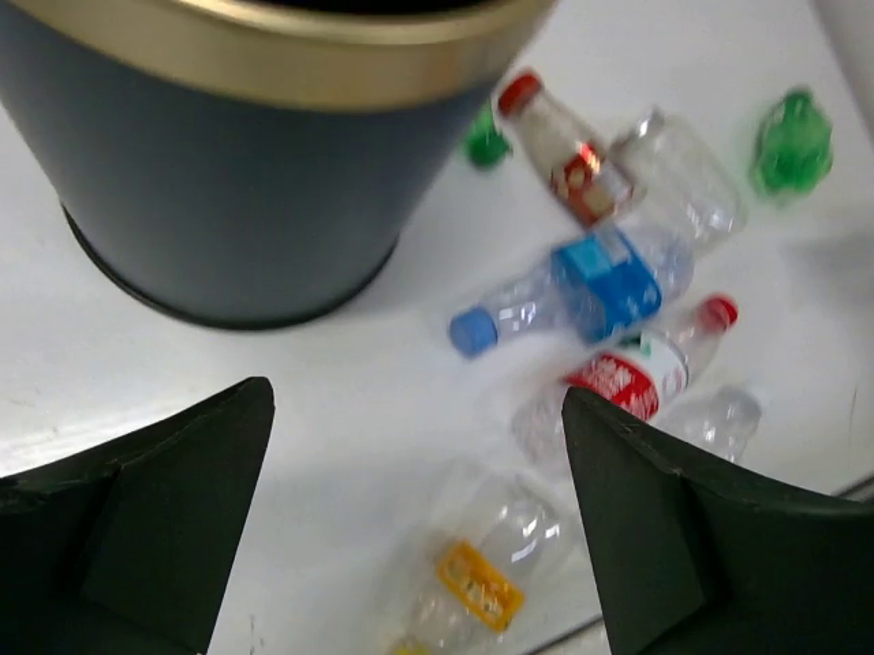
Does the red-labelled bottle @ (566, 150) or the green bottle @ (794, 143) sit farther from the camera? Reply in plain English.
The green bottle, it's more distant.
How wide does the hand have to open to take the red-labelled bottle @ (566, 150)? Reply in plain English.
I'd estimate 5.4 cm.
